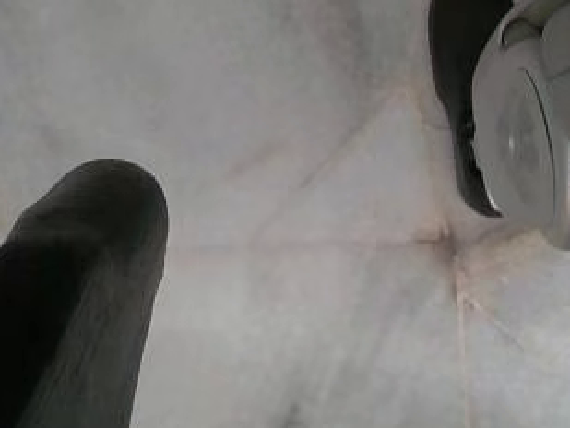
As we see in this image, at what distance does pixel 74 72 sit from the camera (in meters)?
0.598

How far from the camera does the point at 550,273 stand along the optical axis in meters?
0.590

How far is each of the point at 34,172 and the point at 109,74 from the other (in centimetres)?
10.3

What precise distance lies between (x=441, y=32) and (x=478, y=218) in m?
0.150

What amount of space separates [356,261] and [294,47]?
177 millimetres

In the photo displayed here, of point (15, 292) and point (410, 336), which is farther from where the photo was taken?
point (410, 336)

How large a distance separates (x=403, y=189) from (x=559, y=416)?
23.3 cm

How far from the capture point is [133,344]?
0.298ft

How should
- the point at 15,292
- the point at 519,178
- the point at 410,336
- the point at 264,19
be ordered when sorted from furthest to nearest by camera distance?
the point at 410,336
the point at 264,19
the point at 519,178
the point at 15,292

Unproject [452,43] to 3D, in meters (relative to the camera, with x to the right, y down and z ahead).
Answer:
(0.123, -0.126, 0.539)

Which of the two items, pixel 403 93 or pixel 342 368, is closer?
pixel 403 93

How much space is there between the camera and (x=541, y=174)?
0.870 feet

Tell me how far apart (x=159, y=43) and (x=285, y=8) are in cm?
10.1

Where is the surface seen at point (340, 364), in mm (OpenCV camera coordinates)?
(47, 124, 634)

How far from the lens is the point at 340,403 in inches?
25.29

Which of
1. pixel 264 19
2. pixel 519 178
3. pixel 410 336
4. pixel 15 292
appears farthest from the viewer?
pixel 410 336

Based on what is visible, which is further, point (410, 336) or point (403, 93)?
point (410, 336)

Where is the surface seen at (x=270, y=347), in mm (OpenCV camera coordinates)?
(-11, 110, 639)

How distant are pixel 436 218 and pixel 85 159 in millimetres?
284

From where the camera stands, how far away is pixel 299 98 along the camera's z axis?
580 mm

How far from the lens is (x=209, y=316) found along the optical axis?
63.9 centimetres

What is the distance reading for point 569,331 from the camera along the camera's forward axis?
60.0cm

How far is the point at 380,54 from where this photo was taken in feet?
1.846
